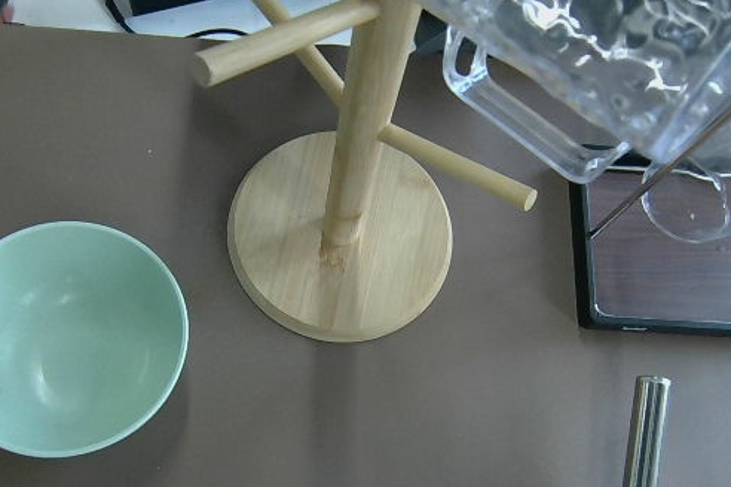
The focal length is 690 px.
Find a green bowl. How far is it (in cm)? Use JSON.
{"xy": [61, 331], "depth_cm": 41.8}
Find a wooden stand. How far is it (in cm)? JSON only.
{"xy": [339, 223], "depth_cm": 41.7}
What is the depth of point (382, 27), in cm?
25.7
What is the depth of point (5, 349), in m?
0.403
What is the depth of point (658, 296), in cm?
46.5
